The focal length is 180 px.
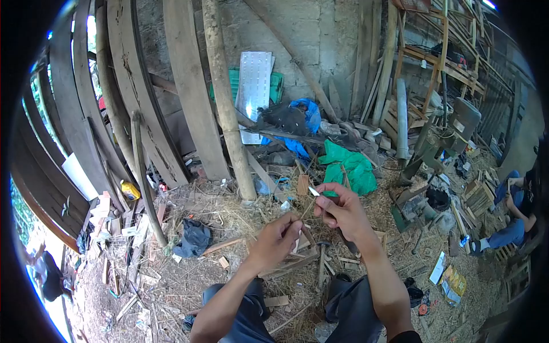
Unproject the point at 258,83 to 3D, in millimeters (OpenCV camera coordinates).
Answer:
(-155, -634, 1081)

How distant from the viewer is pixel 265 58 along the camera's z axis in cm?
102.2

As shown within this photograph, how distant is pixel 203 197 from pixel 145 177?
0.40 m

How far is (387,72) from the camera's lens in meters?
1.05

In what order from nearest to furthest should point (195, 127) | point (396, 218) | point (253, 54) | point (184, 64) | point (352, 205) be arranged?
point (352, 205) → point (184, 64) → point (396, 218) → point (195, 127) → point (253, 54)

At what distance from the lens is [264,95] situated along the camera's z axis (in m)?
1.11

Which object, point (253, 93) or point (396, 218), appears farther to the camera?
point (253, 93)

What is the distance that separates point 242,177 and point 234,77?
753 mm

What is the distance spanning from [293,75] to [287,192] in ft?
3.00

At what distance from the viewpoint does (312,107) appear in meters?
1.26

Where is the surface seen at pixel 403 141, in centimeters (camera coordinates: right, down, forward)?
(86.7, -24.8, 100.9)

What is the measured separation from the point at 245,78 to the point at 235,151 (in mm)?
590

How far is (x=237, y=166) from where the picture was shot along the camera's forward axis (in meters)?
0.87

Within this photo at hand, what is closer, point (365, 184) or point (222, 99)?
point (222, 99)

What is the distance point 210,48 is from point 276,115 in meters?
0.55

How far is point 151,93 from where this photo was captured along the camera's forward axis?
0.73m

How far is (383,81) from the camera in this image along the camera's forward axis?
1.12 meters

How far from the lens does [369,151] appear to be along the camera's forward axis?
1.16 m

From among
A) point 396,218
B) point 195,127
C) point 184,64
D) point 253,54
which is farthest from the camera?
point 253,54

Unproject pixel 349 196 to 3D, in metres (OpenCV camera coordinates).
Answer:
(0.125, 0.036, 0.304)

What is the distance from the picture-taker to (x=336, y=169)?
0.93 m

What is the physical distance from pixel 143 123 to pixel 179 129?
1.126 ft

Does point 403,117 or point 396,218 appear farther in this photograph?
point 403,117
